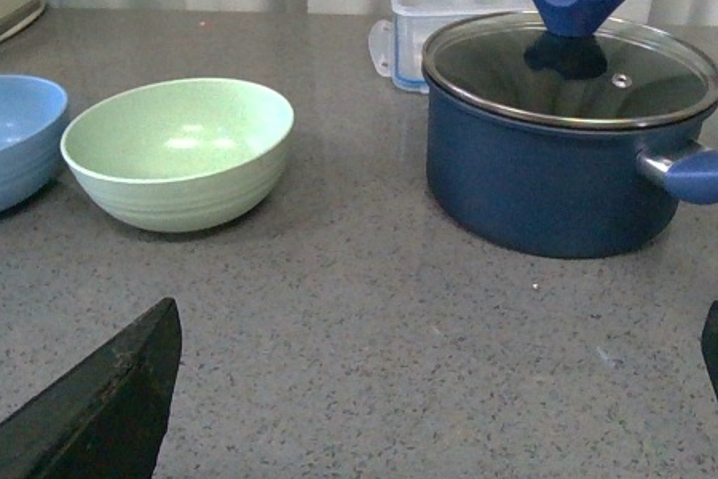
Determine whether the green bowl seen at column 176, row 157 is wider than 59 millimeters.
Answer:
Yes.
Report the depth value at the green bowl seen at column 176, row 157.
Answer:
About 43.3 centimeters.
